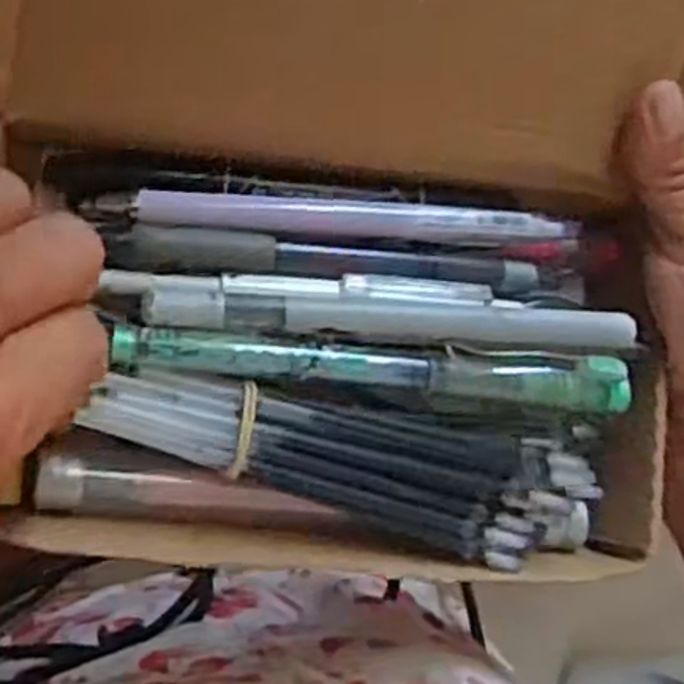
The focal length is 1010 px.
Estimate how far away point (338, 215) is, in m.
0.284
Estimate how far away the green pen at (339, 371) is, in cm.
27.9
